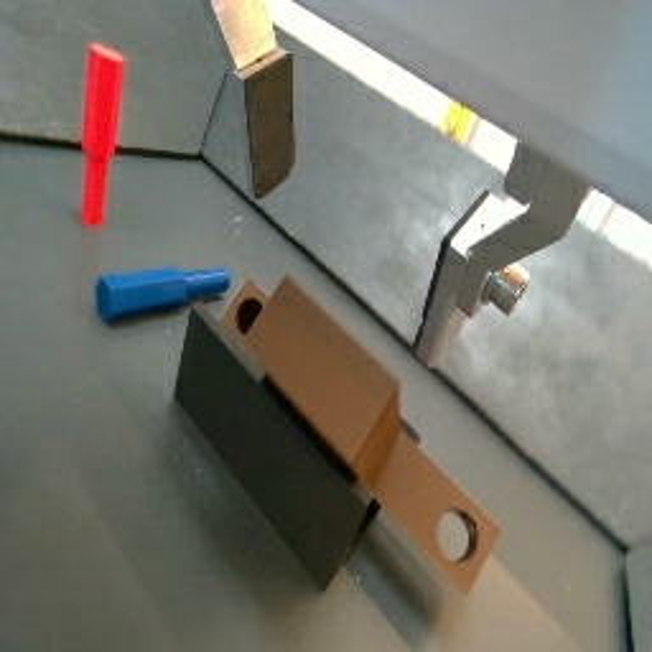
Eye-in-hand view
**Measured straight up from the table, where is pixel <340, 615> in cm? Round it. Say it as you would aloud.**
Zero centimetres.

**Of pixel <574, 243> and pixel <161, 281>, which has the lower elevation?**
Pixel <161, 281>.

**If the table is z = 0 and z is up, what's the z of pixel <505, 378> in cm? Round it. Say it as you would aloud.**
Three centimetres.

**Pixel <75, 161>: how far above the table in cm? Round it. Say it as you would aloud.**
Zero centimetres.

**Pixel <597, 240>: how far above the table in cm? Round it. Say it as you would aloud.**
Fourteen centimetres.

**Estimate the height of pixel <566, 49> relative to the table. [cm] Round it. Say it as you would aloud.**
Seventeen centimetres.

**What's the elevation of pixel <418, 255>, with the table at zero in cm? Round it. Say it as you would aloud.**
Six centimetres.

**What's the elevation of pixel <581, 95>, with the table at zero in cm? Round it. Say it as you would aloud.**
Seventeen centimetres.

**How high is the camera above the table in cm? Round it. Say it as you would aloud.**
Sixteen centimetres.

